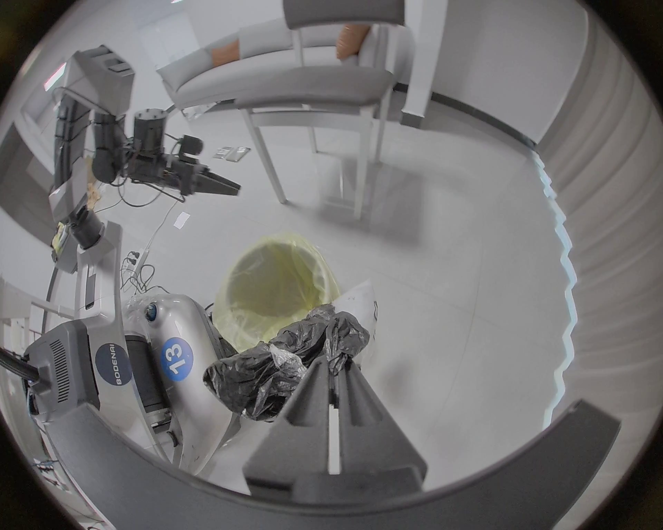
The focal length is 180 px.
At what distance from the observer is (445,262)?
0.59 meters

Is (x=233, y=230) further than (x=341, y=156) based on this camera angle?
No

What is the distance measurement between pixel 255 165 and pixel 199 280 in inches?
26.04

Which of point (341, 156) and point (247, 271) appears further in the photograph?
point (341, 156)

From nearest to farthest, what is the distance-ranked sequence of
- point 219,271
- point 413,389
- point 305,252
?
1. point 305,252
2. point 413,389
3. point 219,271

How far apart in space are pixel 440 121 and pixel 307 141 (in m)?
1.01

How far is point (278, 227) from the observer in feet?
2.28

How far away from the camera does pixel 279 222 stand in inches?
27.70

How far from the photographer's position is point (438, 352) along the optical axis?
487mm

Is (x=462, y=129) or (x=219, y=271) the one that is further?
(x=462, y=129)

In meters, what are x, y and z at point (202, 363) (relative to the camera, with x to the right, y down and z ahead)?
(-0.274, 0.206, 0.301)

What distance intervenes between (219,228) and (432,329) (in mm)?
934

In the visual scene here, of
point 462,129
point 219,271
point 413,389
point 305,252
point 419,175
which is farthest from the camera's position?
point 462,129

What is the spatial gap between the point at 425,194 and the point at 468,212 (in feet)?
0.71

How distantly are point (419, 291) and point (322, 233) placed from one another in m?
0.41

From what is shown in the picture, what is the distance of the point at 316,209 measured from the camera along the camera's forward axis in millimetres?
714

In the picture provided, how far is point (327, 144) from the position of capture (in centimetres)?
88.1

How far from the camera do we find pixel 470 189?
0.72 meters

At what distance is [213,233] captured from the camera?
0.71 m

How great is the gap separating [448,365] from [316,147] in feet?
3.62

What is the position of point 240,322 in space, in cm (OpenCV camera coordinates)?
(-18.2, 11.4, 32.9)

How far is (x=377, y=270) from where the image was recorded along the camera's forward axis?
60.1 centimetres

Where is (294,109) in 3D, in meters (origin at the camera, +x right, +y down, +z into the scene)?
(-0.088, -0.370, 0.338)
